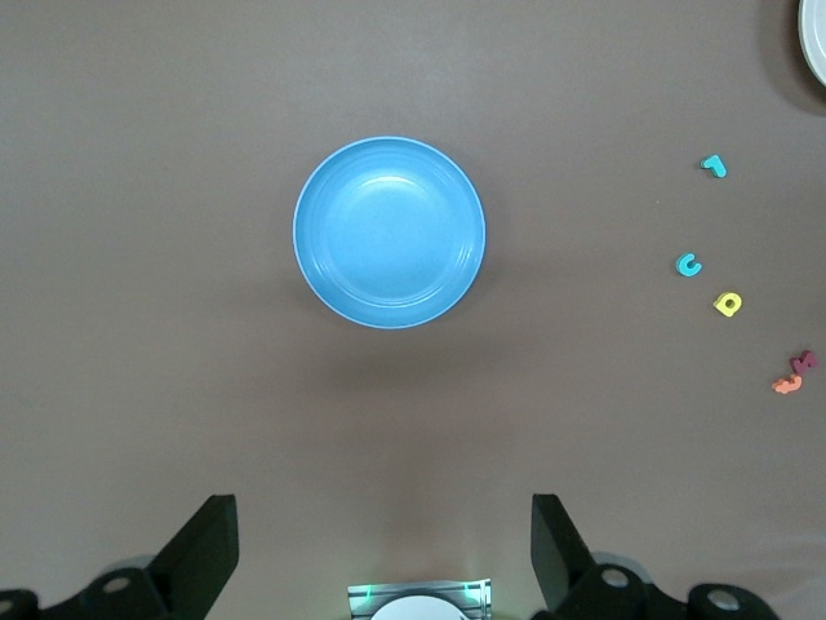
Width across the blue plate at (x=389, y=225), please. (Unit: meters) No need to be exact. The blue plate at (x=389, y=225) is approximately 0.20 m in width.
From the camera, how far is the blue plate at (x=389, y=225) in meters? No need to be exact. Seen from the camera, the blue plate at (x=389, y=225) lies at a depth of 0.53 m.
